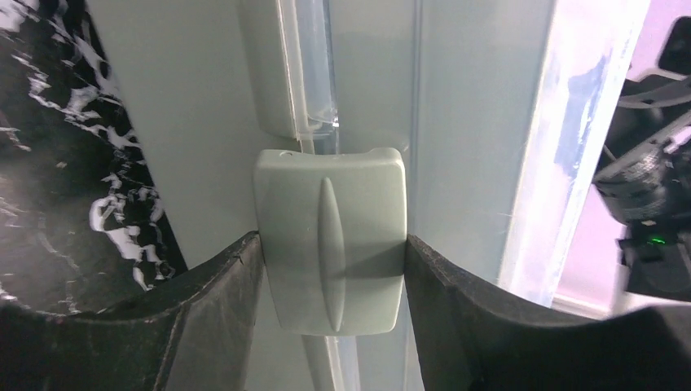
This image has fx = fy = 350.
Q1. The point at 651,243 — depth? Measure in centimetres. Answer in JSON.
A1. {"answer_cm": 32.9}

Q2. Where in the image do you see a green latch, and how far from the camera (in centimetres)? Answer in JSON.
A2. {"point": [330, 239], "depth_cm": 13.6}

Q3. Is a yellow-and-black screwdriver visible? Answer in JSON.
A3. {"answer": false}

